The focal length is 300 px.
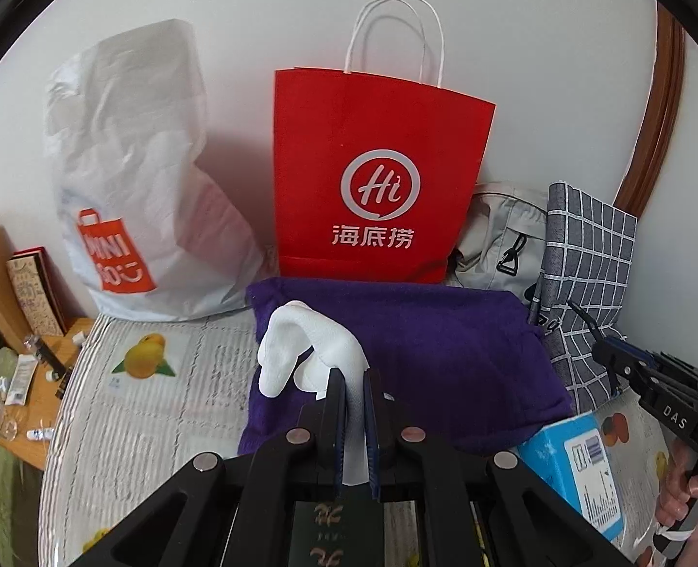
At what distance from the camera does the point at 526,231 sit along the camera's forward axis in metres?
0.36

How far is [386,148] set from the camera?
279 mm

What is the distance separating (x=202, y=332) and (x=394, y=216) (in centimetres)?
26.5

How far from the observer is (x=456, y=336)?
36.1cm

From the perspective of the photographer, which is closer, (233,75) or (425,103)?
(425,103)

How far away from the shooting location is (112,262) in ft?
0.74

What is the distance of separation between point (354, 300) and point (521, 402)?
0.24m

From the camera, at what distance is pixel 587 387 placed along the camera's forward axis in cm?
29.1

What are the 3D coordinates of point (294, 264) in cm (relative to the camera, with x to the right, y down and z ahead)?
(-6.9, -2.4, 37.6)

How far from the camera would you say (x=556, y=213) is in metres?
0.32

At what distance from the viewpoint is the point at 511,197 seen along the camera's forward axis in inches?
13.68

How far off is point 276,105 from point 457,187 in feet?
0.70

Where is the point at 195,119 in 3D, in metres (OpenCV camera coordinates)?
(-0.127, -0.139, 0.198)

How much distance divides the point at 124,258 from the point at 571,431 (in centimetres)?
46.9

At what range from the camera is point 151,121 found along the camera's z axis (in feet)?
0.55

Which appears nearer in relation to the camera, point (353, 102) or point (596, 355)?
point (596, 355)

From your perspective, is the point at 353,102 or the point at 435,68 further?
the point at 435,68

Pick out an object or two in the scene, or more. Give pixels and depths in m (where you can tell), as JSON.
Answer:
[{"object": "folded purple towel", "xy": [445, 353], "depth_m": 0.341}, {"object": "dark green box", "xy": [338, 542], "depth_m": 0.140}, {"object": "blue tissue pack", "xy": [576, 469], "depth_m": 0.179}, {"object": "wooden bedside table", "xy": [32, 391]}, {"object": "grey bag", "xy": [498, 236], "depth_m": 0.386}, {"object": "fruit-print bedsheet", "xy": [129, 411], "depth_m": 0.234}]
